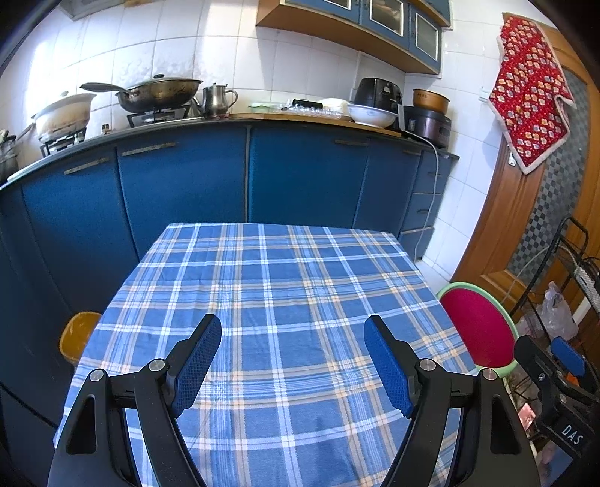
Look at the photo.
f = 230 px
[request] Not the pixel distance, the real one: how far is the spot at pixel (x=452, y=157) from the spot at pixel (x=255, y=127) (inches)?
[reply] 46.8 in
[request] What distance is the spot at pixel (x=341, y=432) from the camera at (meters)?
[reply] Approximately 0.187 m.
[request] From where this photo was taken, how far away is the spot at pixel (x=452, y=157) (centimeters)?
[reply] 106.5 cm, roughly.
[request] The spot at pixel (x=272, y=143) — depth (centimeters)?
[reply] It's 62.7 cm away.
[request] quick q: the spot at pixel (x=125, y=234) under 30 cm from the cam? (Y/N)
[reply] N
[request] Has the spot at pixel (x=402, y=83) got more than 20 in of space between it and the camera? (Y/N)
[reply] Y
